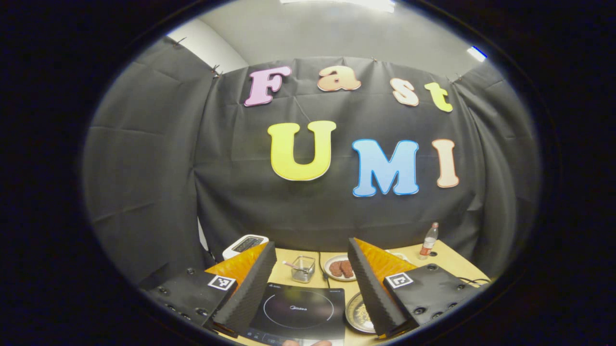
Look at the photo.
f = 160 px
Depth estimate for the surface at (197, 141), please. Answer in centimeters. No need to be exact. approximately 81 centimeters
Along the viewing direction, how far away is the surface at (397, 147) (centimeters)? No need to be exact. approximately 68 centimeters
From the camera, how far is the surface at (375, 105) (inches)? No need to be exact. approximately 29 inches
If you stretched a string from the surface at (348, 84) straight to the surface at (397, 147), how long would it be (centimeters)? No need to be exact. approximately 55 centimeters
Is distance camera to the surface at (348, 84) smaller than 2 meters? yes
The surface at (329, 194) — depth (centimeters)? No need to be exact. approximately 72 centimeters
